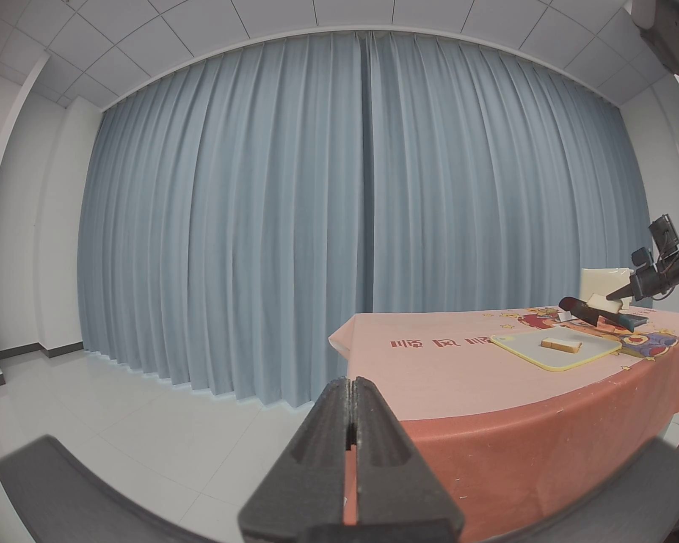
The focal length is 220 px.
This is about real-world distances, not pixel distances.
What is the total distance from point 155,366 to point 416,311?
2.029 m

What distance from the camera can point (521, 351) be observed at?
1.045 feet

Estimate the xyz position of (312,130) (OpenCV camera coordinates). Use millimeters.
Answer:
(-178, -921, 1271)

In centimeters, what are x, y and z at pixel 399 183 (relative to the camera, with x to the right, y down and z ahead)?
(36.1, -52.6, 123.5)

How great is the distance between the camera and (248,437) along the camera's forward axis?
974mm

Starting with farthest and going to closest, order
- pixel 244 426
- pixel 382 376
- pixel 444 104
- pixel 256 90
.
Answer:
pixel 256 90, pixel 444 104, pixel 244 426, pixel 382 376

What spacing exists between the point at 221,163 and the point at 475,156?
1.709m

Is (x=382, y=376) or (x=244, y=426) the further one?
(x=244, y=426)

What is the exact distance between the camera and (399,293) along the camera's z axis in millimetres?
1223

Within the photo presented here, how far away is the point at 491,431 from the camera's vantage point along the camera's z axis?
0.525ft

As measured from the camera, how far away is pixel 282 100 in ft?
4.220

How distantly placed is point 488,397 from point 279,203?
1.365 metres

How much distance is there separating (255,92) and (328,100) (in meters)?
0.604

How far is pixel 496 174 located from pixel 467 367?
4.567 feet

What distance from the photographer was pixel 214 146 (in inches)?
51.80

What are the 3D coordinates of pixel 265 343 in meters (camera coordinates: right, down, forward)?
(-0.465, 0.451, 1.302)

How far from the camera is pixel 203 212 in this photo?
4.363 feet

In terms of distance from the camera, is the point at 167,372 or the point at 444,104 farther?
the point at 167,372

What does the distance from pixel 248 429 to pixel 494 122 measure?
2.544 metres

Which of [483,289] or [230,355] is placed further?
[230,355]

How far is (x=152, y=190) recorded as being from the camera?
1.342 metres

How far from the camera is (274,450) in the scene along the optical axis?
903mm

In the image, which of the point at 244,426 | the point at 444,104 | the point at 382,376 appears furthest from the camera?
the point at 444,104
